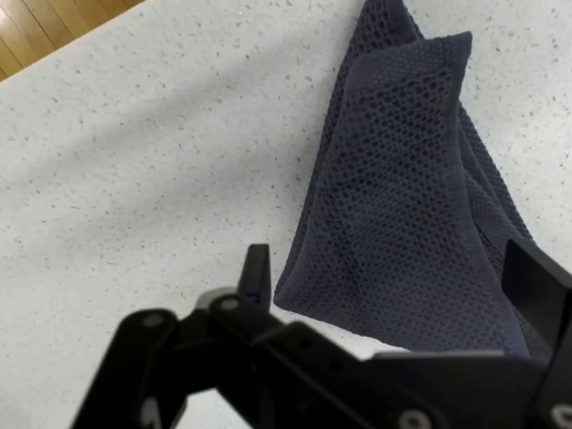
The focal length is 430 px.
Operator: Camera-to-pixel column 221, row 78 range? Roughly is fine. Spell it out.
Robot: Twenty-six centimetres
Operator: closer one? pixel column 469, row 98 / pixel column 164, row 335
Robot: Pixel column 164, row 335
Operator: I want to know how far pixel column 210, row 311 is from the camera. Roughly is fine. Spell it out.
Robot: Eleven centimetres
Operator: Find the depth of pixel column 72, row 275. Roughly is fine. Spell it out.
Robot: Thirty-five centimetres
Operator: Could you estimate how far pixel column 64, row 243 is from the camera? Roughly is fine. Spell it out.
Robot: Thirty-four centimetres
